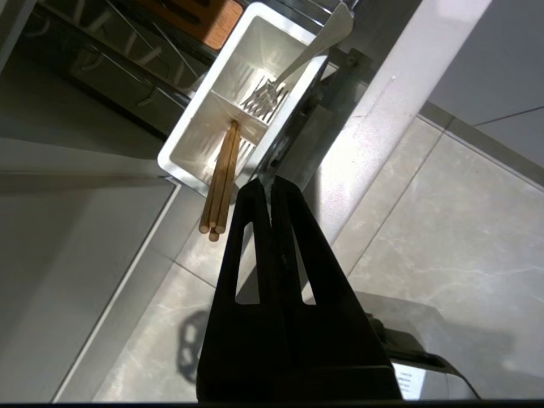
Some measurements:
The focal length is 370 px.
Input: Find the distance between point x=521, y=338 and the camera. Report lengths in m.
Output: Roughly 0.92m
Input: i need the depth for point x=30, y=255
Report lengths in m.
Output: Roughly 0.25m
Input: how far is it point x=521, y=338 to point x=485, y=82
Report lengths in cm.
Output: Roughly 66cm
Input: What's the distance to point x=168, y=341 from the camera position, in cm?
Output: Roughly 91cm
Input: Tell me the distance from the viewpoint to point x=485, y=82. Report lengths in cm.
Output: Roughly 59cm
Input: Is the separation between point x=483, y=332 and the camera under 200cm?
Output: Yes
